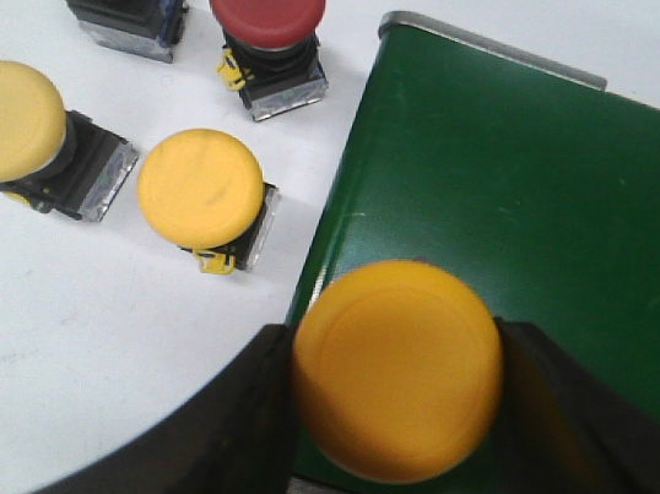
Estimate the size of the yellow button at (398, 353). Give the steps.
Physical size ≈ 4.0 cm
Edges: (398, 260), (398, 482)
Size in the image = 482 - 260 = 222 px
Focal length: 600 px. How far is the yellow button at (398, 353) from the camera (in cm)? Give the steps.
Depth = focal length × physical size / size in the image = 600 × 4.0 / 222 = 10.8 cm
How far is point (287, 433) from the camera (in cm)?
11.2
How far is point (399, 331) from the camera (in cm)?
11.0
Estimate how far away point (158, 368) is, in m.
0.25
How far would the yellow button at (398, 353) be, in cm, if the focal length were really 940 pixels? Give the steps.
Depth = focal length × physical size / size in the image = 940 × 4.0 / 222 = 16.9 cm
